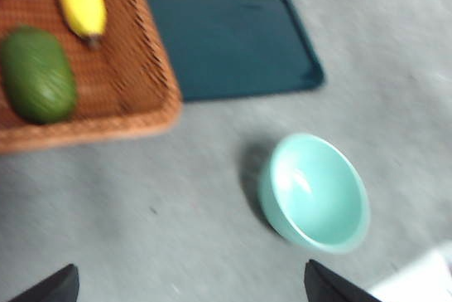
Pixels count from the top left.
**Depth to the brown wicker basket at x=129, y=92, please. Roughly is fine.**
approx. 36cm

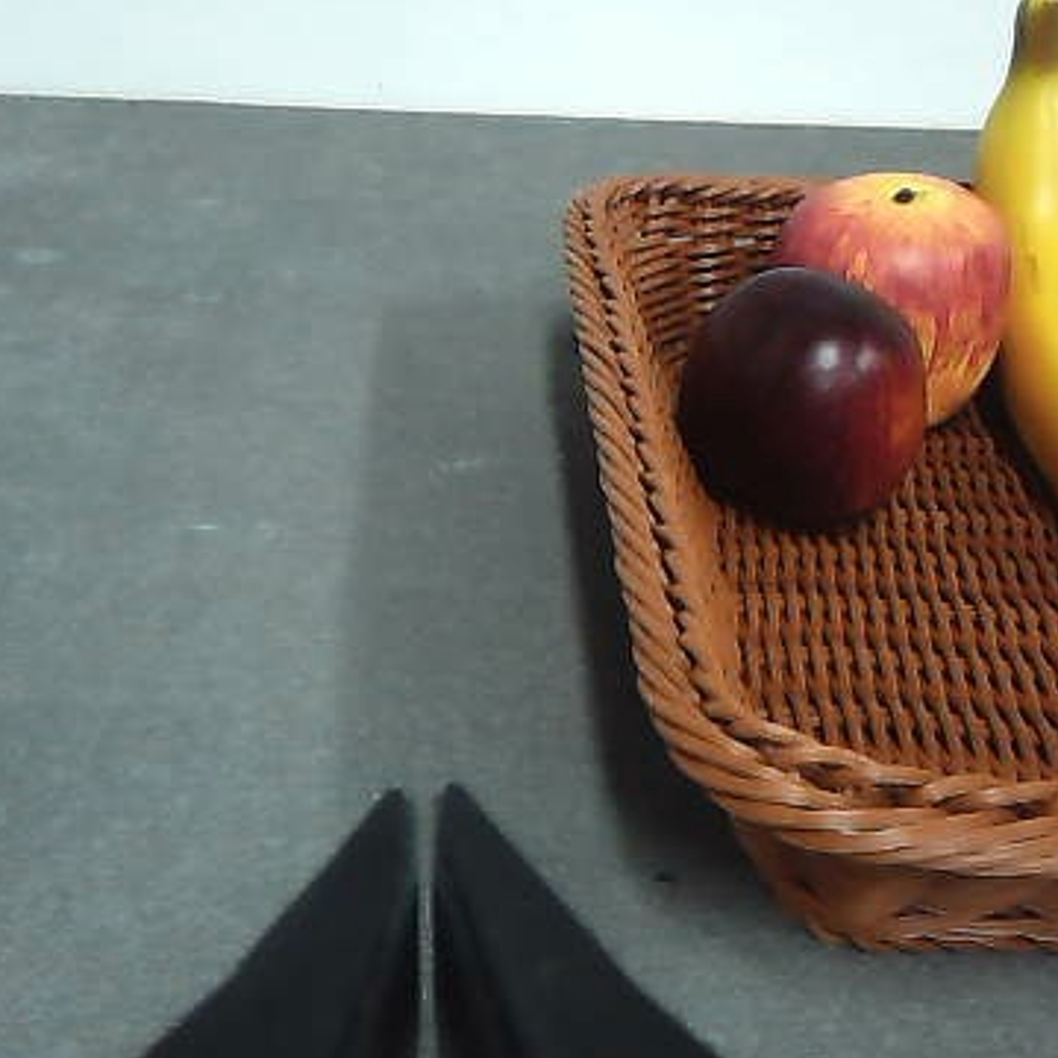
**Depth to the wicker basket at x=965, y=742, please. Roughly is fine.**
approx. 29cm

